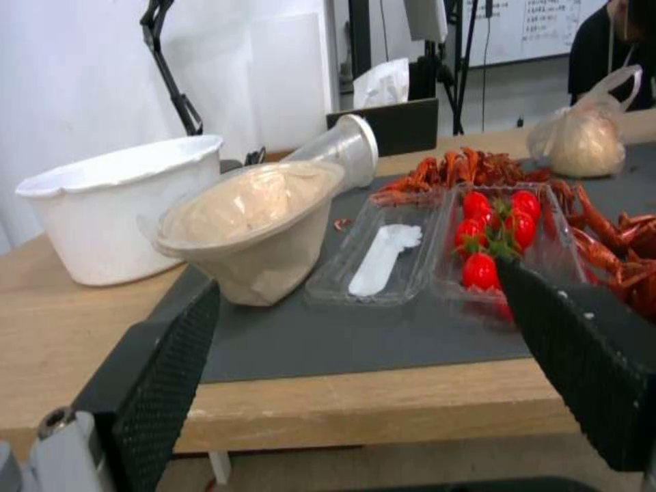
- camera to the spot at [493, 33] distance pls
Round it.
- It's about 89in away.
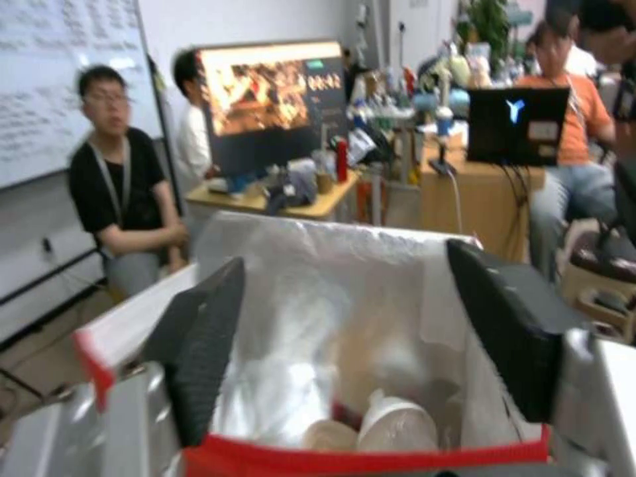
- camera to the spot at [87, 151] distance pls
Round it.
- It's about 56in away.
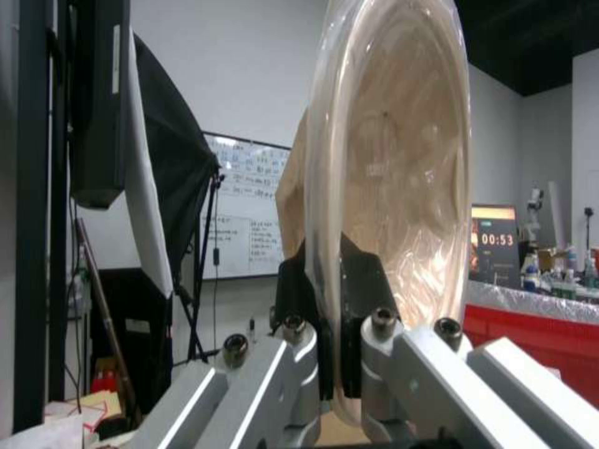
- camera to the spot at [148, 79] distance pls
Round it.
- It's about 40in away.
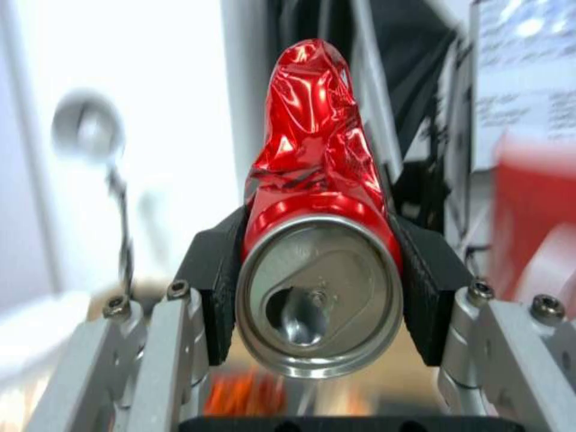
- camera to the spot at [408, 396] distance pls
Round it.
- It's about 9in away.
